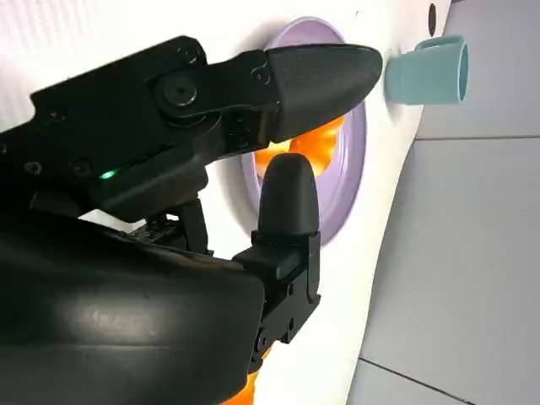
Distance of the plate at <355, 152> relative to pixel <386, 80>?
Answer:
~12.1 cm
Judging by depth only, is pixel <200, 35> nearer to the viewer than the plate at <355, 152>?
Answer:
yes
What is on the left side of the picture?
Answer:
A black robot gripper
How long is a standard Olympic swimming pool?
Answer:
50 metres
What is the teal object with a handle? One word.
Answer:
Mug
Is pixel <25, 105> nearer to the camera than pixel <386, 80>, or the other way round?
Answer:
pixel <25, 105>
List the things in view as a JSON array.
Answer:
["black robot gripper", "purple plate", "shiny orange object on the plate", "teal mug", "white table", "grey tiled floor", "orange object at the bottom edge"]
